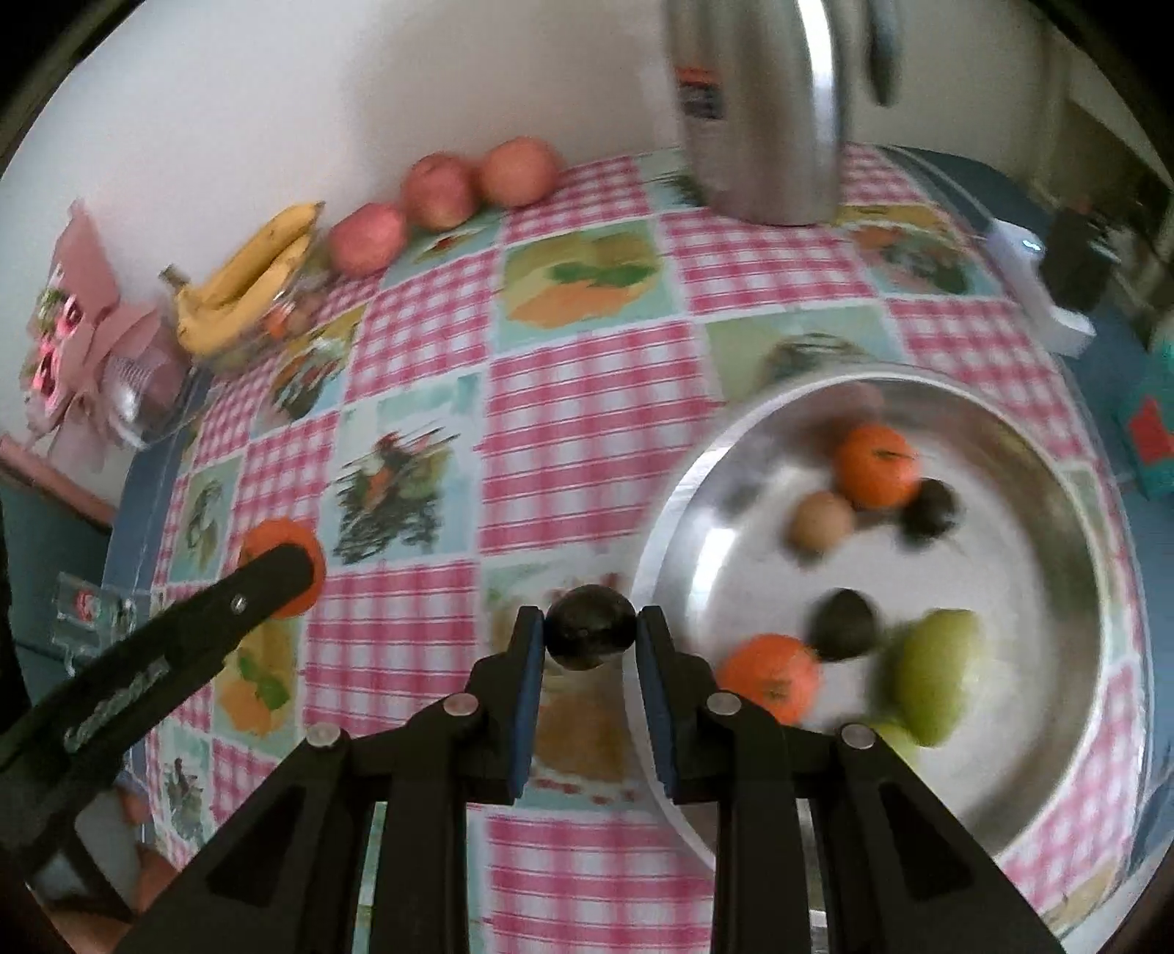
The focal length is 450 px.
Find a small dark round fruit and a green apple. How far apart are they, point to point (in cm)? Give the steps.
Small dark round fruit: at (591, 628), depth ≈ 11.4 cm
Green apple: at (902, 737), depth ≈ 11.1 cm
Offset across the image ≈ 11.8 cm
Depth offset = 11.4 − 11.1 = 0.3 cm
Total distance = √(offset across the image² + depth offset²) = √(11.8² + 0.3²) = 11.8 cm
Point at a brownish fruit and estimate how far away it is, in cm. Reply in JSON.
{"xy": [822, 522], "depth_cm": 15.9}
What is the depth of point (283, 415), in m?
0.306
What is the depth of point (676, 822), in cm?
12.1
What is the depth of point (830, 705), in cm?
14.9
